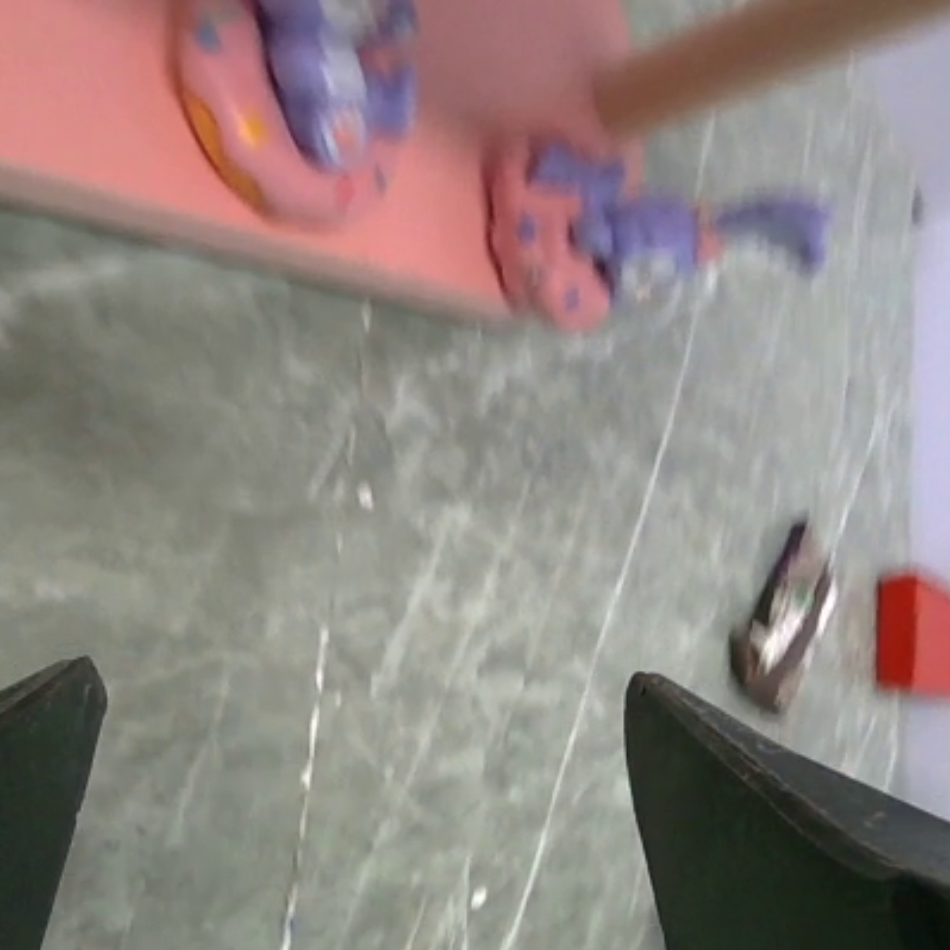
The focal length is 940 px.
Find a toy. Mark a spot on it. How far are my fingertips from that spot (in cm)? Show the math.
Where the fingertips would meet: at (357, 688), depth ~ 14.9 cm
Toy: at (298, 101), depth ~ 19.8 cm
Forward = object depth - fingertip depth = 19.8 - 14.9 = 4.9 cm
Right of the fingertips ~ -1.4 cm
Down from the fingertips ~ -11.9 cm
Distance = sqrt(forward**2 + right**2 + down**2) = sqrt(4.9**2 + (-1.4)**2 + (-11.9)**2) = 12.9 cm
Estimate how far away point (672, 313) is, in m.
0.441
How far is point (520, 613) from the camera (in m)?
0.342
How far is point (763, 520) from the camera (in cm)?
50.8
